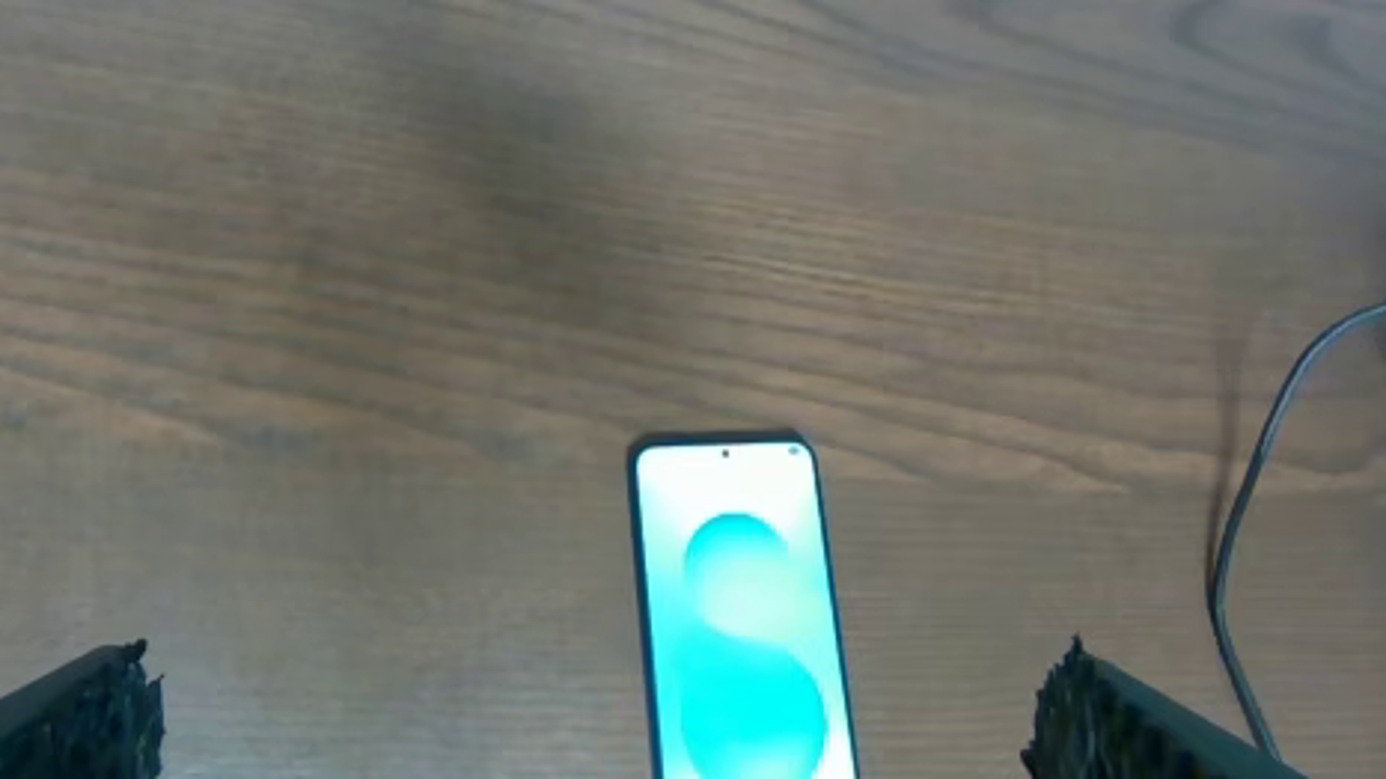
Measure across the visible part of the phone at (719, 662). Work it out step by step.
True size ~ 7.4 cm
Edge pixels: (647, 669), (839, 651)
Size in pixels = sqrt((839 - 647)**2 + (669 - 651)**2) = 193 px
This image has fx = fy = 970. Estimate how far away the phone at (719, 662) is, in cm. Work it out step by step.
Distance from the camera = focal length * true size / size in pixels = 970 * 7.4 / 193 = 37.2 cm
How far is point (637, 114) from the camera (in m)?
0.417
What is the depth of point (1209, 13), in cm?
53.6
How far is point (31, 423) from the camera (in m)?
0.319
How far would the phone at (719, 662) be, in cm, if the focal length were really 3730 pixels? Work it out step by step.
Distance from the camera = focal length * true size / size in pixels = 3730 * 7.4 / 193 = 143.0 cm
